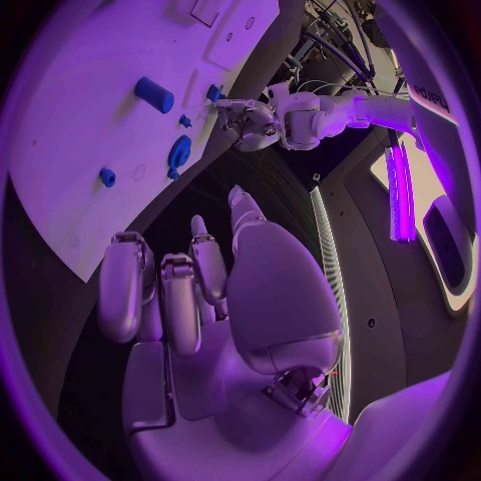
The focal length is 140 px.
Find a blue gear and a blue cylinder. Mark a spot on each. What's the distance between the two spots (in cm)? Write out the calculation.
Blue gear: pixel (179, 154), depth ≈ 22.5 cm
Blue cylinder: pixel (160, 102), depth ≈ 7.3 cm
Difference across the image ≈ 6.9 cm
Depth difference = 22.5 - 7.3 = 15.2 cm
Distance = √(difference across the image² + depth difference²) = √(6.9² + 15.2²) = 16.7 cm
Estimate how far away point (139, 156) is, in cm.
14.2
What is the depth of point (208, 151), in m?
0.450
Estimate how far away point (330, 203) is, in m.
2.070
